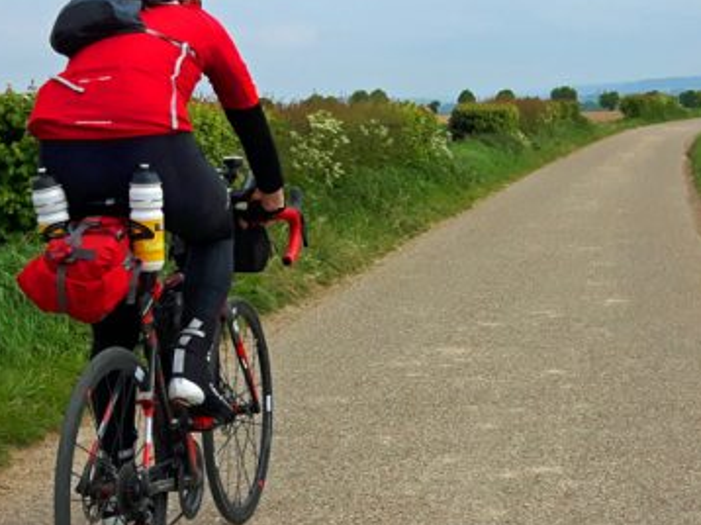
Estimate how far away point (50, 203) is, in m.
3.62
